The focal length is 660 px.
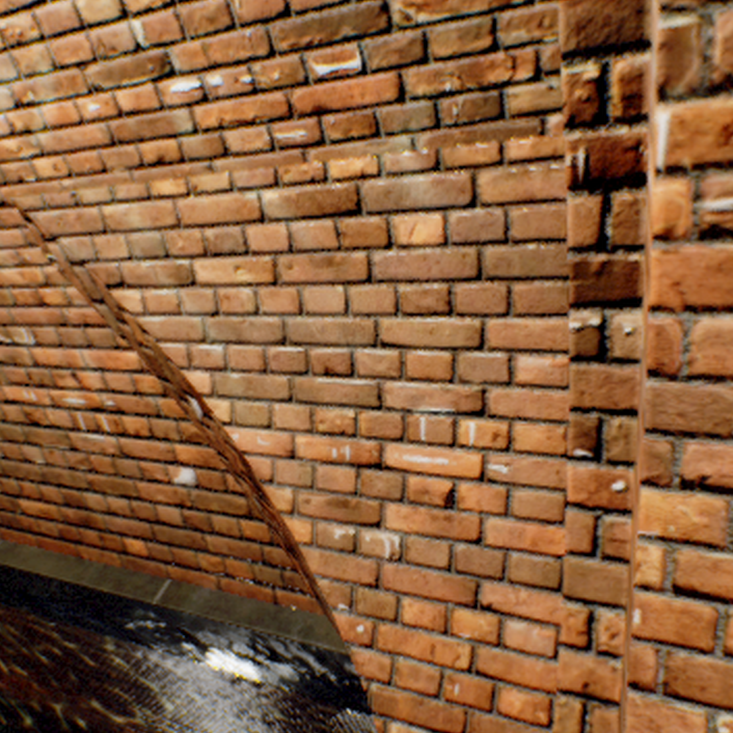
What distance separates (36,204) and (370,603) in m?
1.74

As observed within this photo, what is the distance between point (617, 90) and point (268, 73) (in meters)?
1.01

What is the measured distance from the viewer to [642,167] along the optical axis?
3.39ft

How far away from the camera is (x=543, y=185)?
159 centimetres

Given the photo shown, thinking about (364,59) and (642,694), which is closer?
(642,694)

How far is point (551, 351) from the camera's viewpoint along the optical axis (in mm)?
1714

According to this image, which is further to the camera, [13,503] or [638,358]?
[13,503]

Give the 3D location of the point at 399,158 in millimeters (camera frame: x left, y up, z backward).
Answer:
(-82, 509, -1706)

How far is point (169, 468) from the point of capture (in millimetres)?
2799

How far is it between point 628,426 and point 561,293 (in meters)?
0.55

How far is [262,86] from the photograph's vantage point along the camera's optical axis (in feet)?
5.74

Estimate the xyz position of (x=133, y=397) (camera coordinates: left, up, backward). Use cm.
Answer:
(94, -14, -268)

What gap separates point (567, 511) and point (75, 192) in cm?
184

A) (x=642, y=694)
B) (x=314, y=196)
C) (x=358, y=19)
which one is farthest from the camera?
(x=314, y=196)

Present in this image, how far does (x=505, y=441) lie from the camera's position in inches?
71.3

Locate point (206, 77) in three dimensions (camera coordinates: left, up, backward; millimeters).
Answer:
(418, 743, -1797)

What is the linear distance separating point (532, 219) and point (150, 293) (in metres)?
1.29

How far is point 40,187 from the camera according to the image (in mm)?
2283

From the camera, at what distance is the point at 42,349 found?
9.14 ft

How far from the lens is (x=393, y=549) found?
6.50 feet

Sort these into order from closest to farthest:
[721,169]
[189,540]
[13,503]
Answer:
[721,169] < [189,540] < [13,503]

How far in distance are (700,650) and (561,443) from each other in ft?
2.76

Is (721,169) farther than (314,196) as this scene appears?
No
